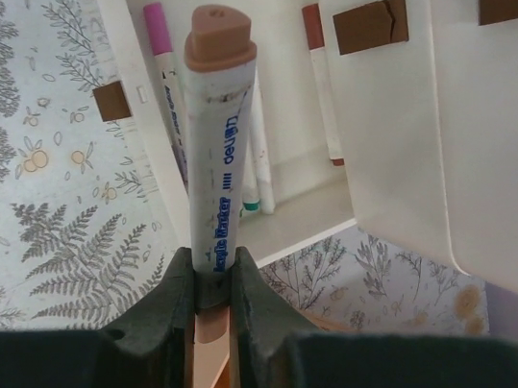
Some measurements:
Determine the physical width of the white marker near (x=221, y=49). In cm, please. 1.2 centimetres.
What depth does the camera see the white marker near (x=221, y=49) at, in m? 0.071 metres.
